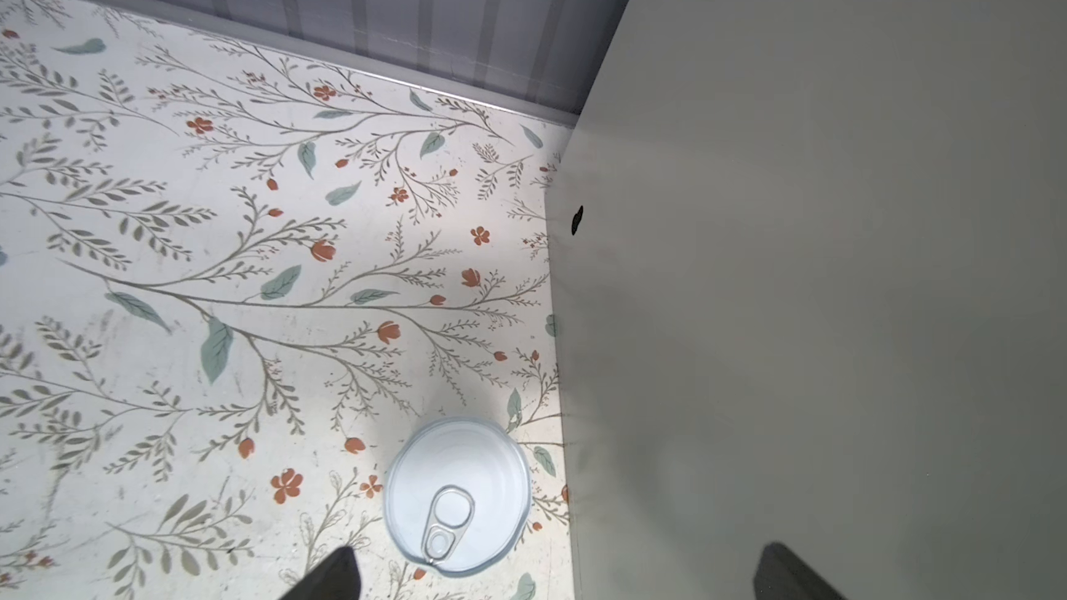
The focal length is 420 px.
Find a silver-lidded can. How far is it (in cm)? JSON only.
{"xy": [457, 495], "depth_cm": 21.4}
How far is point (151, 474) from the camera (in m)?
0.222
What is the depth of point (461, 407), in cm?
29.0
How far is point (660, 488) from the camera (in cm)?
18.8
